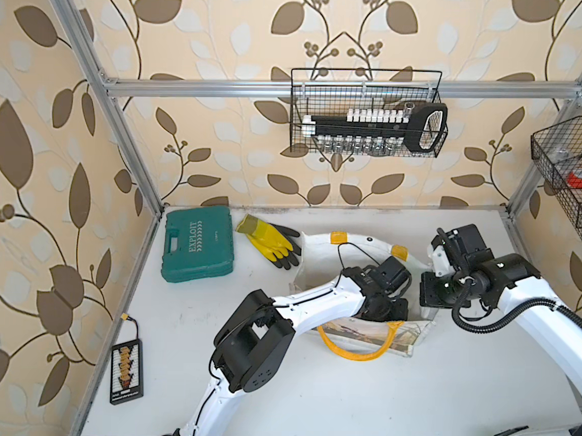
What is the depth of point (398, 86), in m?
0.914
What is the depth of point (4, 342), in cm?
66.0
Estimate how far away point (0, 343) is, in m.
0.658
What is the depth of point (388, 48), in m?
0.876
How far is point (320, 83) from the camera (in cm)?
92.5
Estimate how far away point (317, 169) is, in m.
1.149
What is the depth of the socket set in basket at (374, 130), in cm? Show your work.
Opposite edges: (374, 108), (374, 152)
Actual span ≈ 10.4 cm
Span in the image = 152 − 108 = 44 px
Focal length ≈ 370 px
Depth = focal length × actual span / span in the image = 370 × 10.4 / 44 = 87.5 cm
